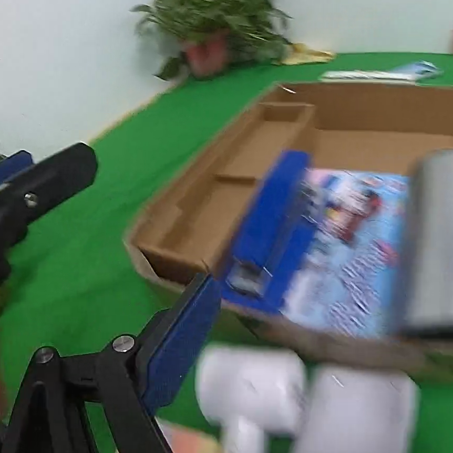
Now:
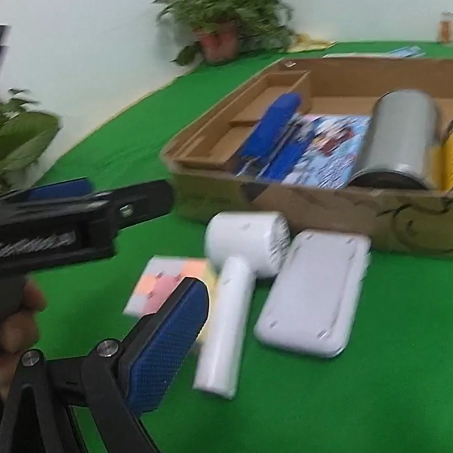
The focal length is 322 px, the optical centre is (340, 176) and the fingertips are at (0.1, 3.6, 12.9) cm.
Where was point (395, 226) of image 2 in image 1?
out of view
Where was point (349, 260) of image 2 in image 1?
[394, 420]
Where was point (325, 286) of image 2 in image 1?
out of view
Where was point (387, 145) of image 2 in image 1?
[445, 258]
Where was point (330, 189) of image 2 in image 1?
[366, 331]
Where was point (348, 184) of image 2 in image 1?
[399, 329]
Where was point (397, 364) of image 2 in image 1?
out of view
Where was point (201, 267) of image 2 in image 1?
[197, 437]
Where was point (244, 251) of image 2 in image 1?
[251, 411]
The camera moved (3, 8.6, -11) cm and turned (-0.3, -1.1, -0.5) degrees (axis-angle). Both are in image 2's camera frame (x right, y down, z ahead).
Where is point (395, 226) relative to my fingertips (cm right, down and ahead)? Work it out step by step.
Same point in image 1: out of view, so can't triangulate
Depth ~ 28.2 cm
Right of the camera ~ 5.0 cm
Down from the camera ~ 4.5 cm
From the fingertips = (right, down, depth) - fingertips = (5.0, 4.5, 28.2) - (0.1, 3.6, 12.9) = (4.9, 0.9, 15.3) cm
Would the fingertips close on that exact spot? no
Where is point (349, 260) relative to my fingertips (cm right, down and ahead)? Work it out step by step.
Same point in image 1: (394, 420)
Lens distortion: too large to triangulate
Depth ~ 27.1 cm
Right of the camera ~ 0.8 cm
Down from the camera ~ 7.3 cm
From the fingertips = (right, down, depth) - fingertips = (0.8, 7.3, 27.1) - (0.1, 3.6, 12.9) = (0.7, 3.7, 14.2) cm
Would the fingertips close on that exact spot? no
